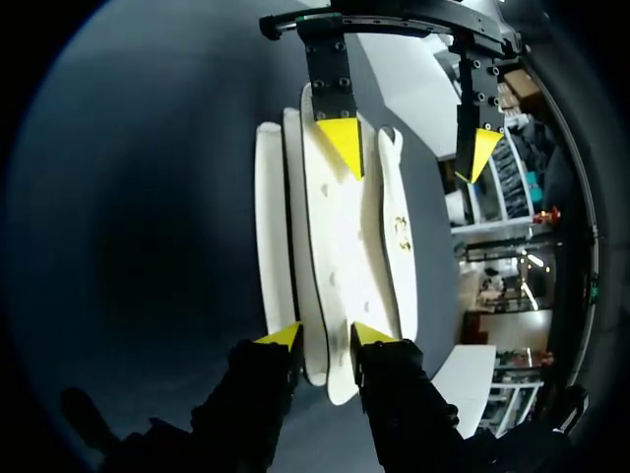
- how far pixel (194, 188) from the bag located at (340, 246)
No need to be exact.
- about 10 cm
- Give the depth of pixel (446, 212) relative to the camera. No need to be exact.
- about 51 cm
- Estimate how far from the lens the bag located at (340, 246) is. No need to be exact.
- about 12 cm
